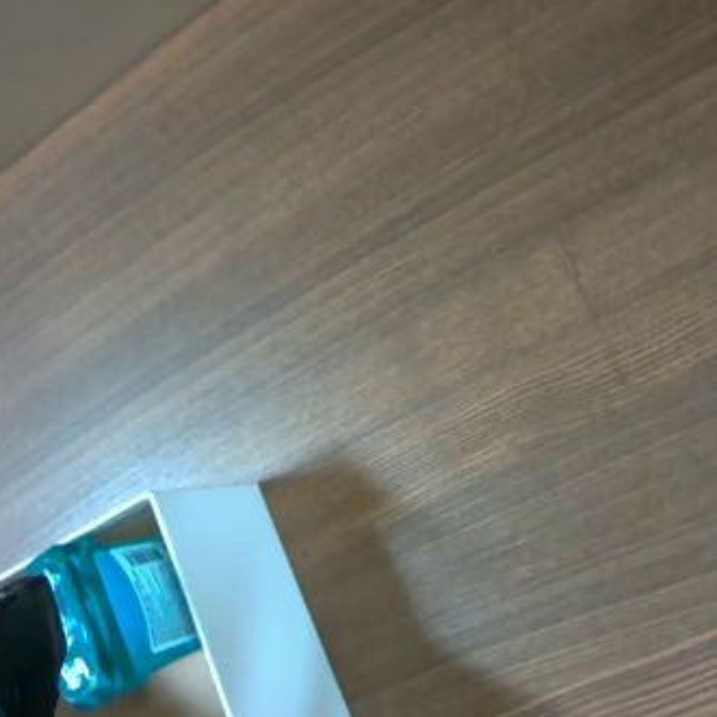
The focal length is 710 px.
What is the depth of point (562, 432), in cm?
38.4
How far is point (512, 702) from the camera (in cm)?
37.5
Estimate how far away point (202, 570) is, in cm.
35.5
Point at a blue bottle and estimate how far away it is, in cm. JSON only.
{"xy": [122, 605], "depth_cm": 34.4}
